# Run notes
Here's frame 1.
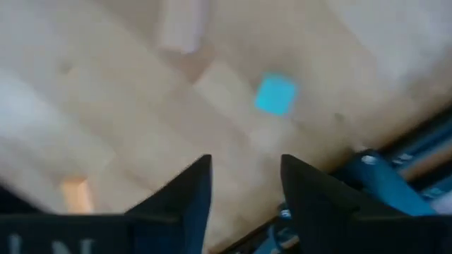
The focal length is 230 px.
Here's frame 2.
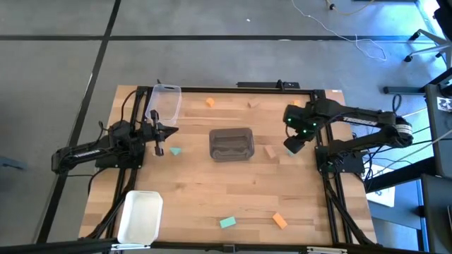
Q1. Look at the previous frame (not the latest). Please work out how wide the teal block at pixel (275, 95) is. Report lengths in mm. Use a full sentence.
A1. The teal block at pixel (275, 95) has a width of 39mm.

